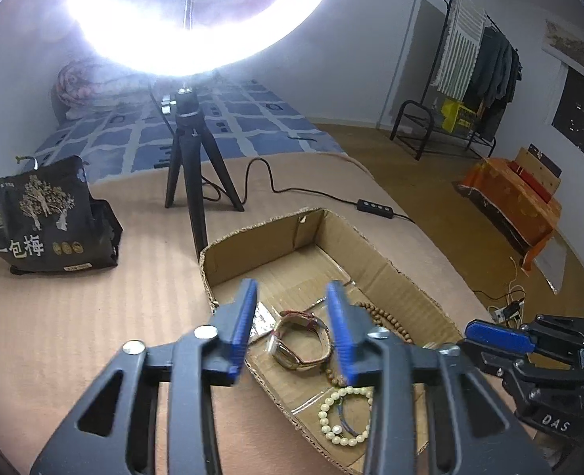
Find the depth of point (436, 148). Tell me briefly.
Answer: Maybe 1.852 meters.
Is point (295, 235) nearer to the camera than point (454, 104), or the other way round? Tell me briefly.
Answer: Point (295, 235) is the nearer one.
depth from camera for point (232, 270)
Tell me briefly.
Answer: It's roughly 0.263 meters from the lens.
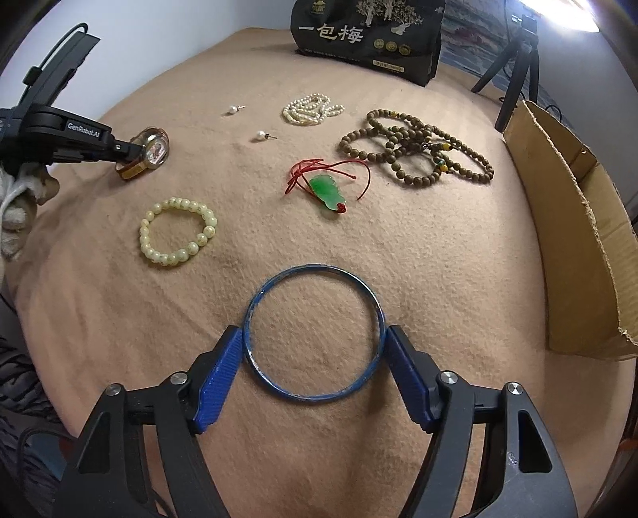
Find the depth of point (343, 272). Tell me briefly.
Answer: Maybe 0.127 meters.
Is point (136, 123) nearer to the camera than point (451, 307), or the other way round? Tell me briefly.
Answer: Point (451, 307) is the nearer one.
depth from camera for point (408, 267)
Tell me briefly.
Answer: It's roughly 0.129 meters from the lens.
